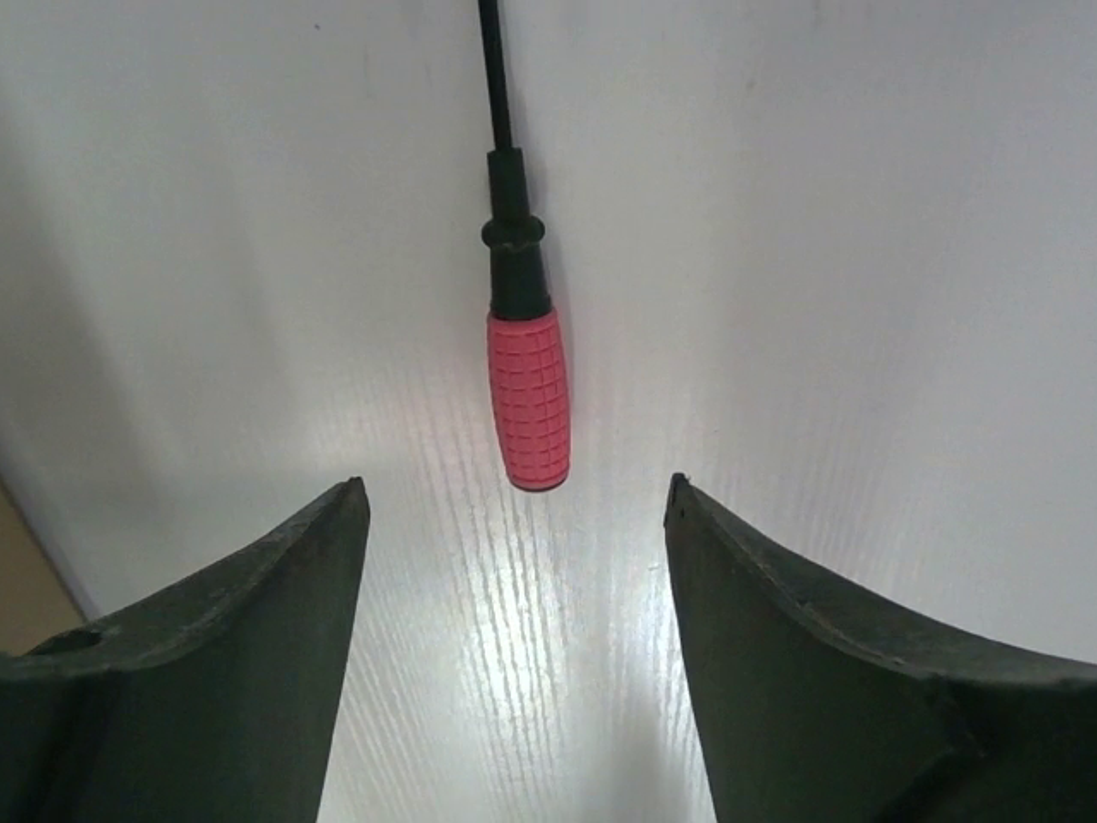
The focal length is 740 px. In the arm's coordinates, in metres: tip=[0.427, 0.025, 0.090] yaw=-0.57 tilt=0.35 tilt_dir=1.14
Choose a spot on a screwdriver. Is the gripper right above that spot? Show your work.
Screwdriver: at (525, 369)
Going straight down, the gripper lands at: (527, 364)
Offset right in the image ~ -0.001 m
Offset up in the image ~ -0.002 m
Image right, in the arm's axes = (cos(yaw), sin(yaw)) = (cos(-0.57), sin(-0.57)) = (0.842, -0.540)
Image up, in the arm's axes = (-sin(yaw), cos(yaw)) = (0.540, 0.842)
Move = offset right * image right + offset up * image up = -0.001 * (0.842, -0.540) + (-0.002) * (0.540, 0.842) = (-0.002, -0.001) m
New position = tip + move = (0.427, 0.025) + (-0.002, -0.001) = (0.425, 0.024) m
Length of the move = sqrt((-0.002)**2 + (-0.001)**2) = 0.002 m
Lined up (within 0.02 m)? 0.002 < 0.02, so yes
